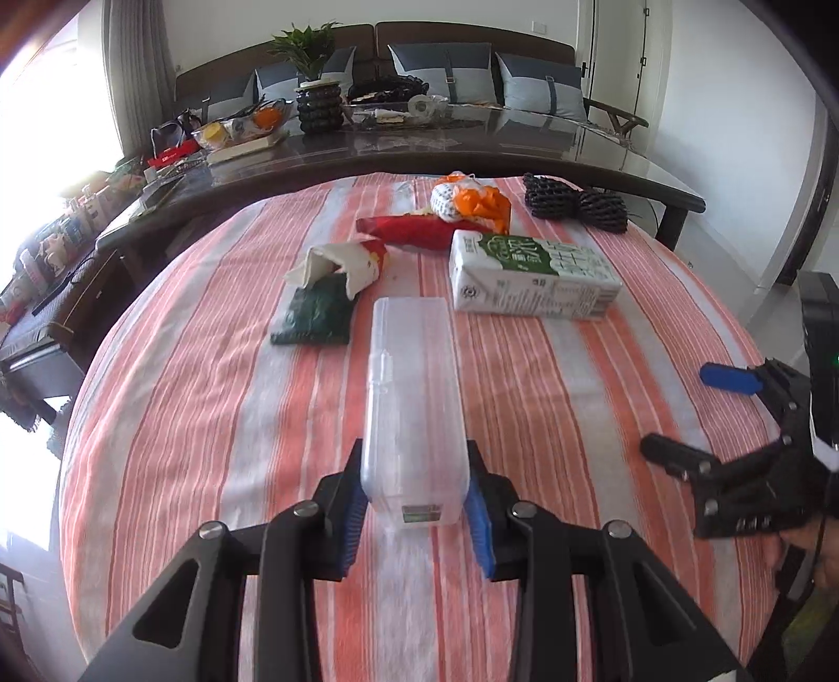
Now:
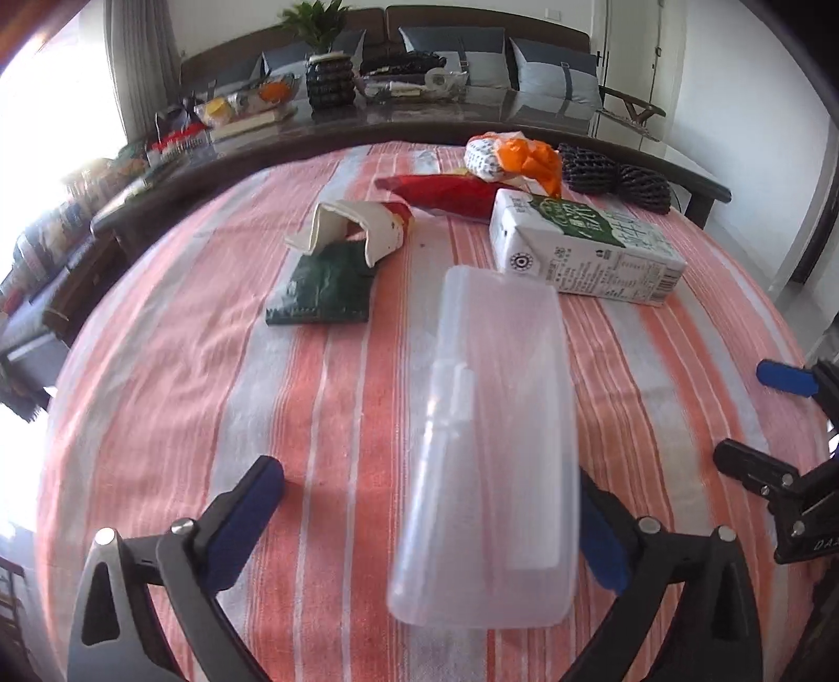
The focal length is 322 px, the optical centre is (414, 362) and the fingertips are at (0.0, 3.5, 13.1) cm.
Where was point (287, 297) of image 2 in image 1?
[286, 324]
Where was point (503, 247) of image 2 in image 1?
[455, 281]
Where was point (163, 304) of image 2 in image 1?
[180, 324]
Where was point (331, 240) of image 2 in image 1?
[320, 275]
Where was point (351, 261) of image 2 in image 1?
[336, 294]
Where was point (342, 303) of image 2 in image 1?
[329, 329]
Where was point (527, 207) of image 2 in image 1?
[476, 246]
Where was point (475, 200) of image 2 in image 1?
[438, 238]
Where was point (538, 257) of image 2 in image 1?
[483, 288]
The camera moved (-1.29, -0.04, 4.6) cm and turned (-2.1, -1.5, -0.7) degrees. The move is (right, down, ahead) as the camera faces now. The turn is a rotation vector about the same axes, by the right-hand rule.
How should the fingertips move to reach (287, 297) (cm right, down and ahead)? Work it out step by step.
In image 1: (286, 324)
Lens distortion: small
Without the rotation = (286, 324) rotated by (2.1, 1.5, 0.7) degrees = (296, 311)
Parallax in y = 311 − 297 = 14 px
Pixels from centre = 311 − 362 = -51 px
Depth = (focal length × move down − pixels from centre × move ahead) ÷ parallax = (322 × (-0.04) − (-51) × 4.6) ÷ 14 = (-12.88 − (-234.6)) ÷ 14 = 221.72 ÷ 14 = 15.8 cm
Right of the camera ≈ -6.7 cm
Down from the camera ≈ -3.4 cm
From the fingertips = (right, down, depth) − fingertips = (-6.7, -3.4, 15.8) − (0.0, 3.5, 13.1) = (-6.7, -6.9, 2.7) cm
Would the fingertips close on that exact spot? no
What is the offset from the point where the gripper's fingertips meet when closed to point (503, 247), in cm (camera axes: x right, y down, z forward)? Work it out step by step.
In image 1: (455, 281)
Lens distortion: too large to triangulate
Depth ≈ 15.2 cm
Right of the camera ≈ 4.5 cm
Down from the camera ≈ -5.8 cm
From the fingertips = (right, down, depth) − fingertips = (4.5, -5.8, 15.2) − (0.0, 3.5, 13.1) = (4.5, -9.3, 2.1) cm
Would the fingertips close on that exact spot? no
